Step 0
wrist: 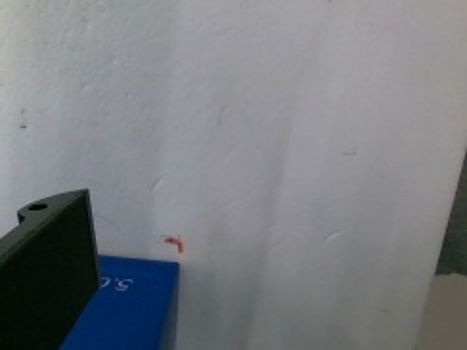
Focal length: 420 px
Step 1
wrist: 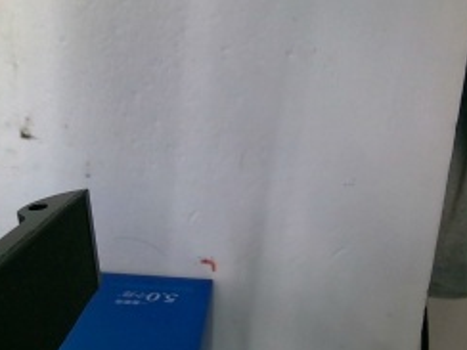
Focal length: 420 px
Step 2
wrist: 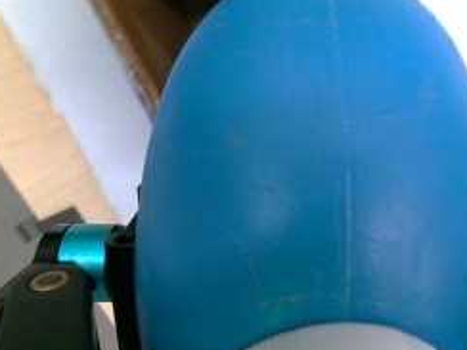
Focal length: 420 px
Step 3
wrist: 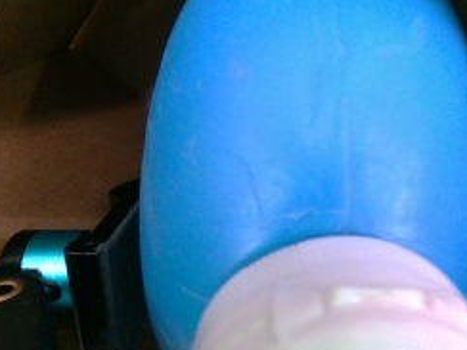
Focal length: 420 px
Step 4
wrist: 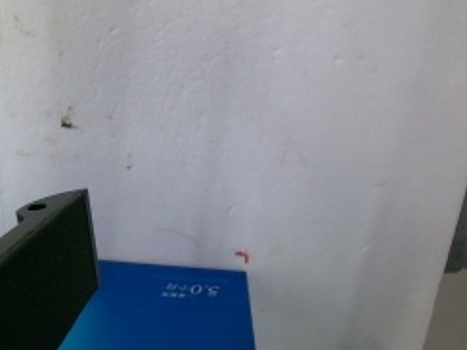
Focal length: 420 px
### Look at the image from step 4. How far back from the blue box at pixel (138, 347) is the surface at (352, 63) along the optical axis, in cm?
5.2 cm

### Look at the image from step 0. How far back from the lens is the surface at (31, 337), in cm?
7.4 cm

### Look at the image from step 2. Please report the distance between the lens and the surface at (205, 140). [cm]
6.7 cm

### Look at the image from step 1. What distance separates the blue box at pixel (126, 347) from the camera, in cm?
19.6 cm

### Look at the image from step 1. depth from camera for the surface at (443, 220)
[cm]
33.6 cm

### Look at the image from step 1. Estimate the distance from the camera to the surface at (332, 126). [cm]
24.6 cm

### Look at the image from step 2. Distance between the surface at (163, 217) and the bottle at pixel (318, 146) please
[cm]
2.8 cm

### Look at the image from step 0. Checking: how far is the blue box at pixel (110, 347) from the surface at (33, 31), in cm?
14.2 cm

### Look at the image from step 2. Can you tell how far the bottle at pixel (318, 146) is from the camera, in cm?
6.3 cm

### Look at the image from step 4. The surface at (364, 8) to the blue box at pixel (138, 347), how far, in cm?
21.9 cm

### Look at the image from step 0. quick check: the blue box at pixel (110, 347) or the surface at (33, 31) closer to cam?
the blue box at pixel (110, 347)

